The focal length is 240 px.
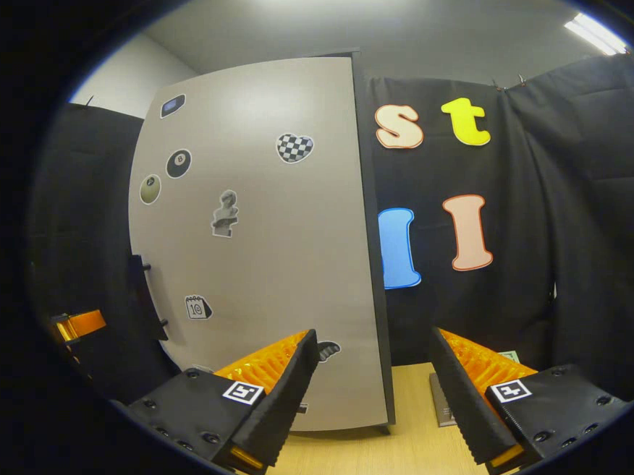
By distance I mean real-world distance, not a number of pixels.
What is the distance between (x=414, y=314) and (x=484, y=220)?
503 millimetres

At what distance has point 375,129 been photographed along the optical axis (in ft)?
2.618

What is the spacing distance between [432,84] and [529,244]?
0.916 meters

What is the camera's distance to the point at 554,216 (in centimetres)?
48.1

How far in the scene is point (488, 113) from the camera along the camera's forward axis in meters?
0.690

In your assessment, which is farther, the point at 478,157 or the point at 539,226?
the point at 478,157

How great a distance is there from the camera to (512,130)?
63.3 centimetres

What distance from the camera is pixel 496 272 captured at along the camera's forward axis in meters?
0.691

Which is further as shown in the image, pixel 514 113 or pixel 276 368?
pixel 514 113

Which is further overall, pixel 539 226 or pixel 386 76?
pixel 386 76

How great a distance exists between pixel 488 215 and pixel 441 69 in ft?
2.896

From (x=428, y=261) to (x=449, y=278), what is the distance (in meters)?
0.116

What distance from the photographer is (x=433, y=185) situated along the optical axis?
0.765 m

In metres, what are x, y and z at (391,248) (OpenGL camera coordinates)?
(0.260, -0.044, -0.779)

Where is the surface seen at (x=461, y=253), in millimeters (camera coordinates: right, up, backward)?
(533, -70, -735)

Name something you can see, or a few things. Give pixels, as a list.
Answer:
- wooden table (407, 449)
- handle (140, 296)
- door (256, 246)

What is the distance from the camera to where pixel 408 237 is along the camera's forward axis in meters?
0.771

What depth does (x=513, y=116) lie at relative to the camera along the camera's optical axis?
619 mm
